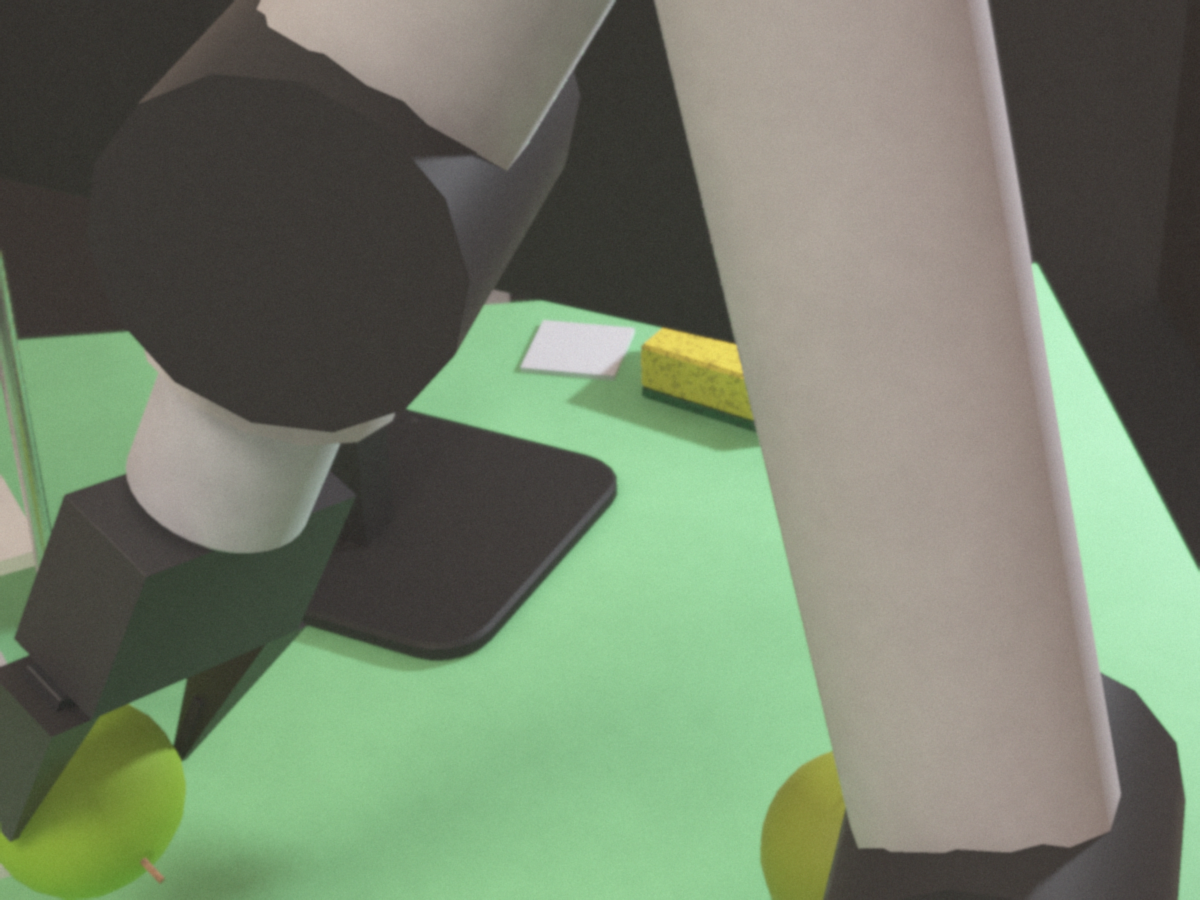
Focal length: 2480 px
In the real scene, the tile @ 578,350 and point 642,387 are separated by 55 millimeters, point to point.
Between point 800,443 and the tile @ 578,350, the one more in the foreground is point 800,443.
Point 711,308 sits 1028 millimeters from the camera.
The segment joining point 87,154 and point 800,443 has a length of 587 millimeters.
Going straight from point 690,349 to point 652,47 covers 301 millimeters.
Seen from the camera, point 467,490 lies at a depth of 1194 millimeters.
